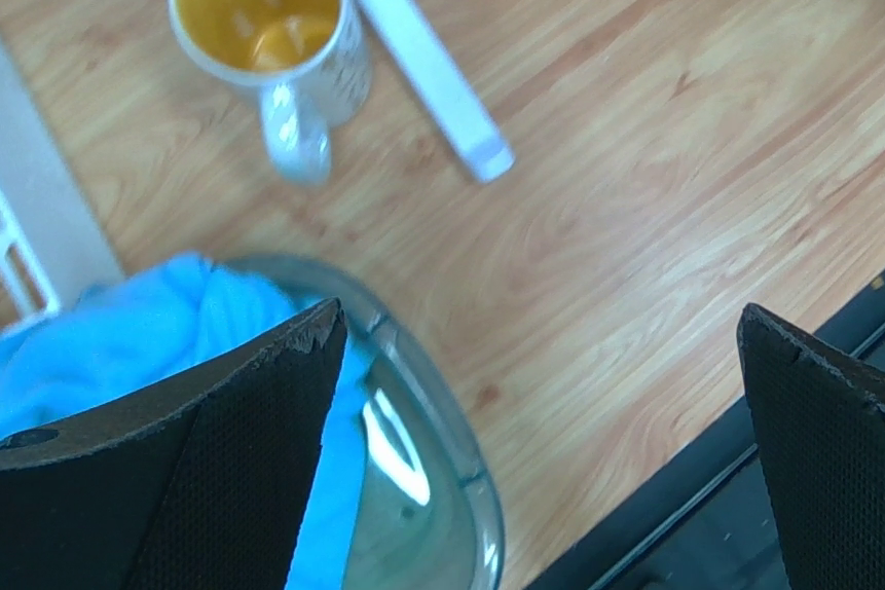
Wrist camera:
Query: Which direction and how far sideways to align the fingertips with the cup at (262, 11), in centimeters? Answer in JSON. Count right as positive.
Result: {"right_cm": -17.3}
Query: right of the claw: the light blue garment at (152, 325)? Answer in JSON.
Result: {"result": false}
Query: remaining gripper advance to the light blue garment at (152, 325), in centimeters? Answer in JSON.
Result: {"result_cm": 9.4}
